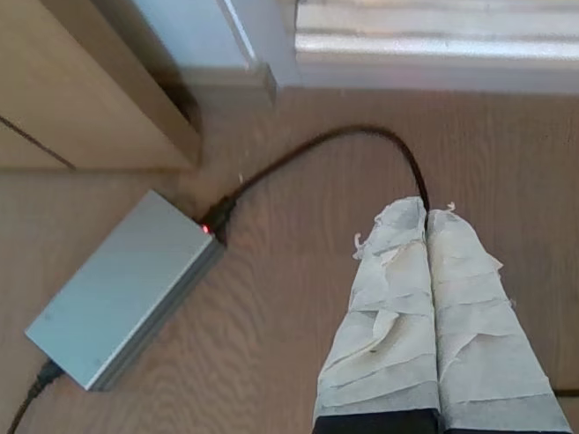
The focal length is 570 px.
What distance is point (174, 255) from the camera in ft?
2.099

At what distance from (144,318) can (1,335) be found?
21.3cm

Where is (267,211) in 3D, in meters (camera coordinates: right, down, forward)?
(-0.023, -0.006, 0.696)

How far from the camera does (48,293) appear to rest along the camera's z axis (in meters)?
0.724

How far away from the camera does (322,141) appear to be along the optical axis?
27.93 inches

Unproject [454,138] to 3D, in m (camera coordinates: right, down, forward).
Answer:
(0.202, -0.095, 0.679)

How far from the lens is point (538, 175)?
64.7 centimetres

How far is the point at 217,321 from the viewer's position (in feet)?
2.189

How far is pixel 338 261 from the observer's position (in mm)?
663

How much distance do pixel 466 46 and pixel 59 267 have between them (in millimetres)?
550

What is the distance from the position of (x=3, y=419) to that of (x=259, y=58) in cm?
50.8

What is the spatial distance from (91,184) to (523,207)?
0.531 meters

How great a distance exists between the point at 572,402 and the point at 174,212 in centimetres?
48.2

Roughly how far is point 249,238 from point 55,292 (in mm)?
243

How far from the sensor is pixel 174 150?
0.650 metres

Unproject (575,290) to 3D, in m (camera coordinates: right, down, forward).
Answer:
(0.323, 0.083, 0.603)

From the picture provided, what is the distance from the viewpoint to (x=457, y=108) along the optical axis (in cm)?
68.9

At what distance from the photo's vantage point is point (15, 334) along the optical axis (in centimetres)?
71.7
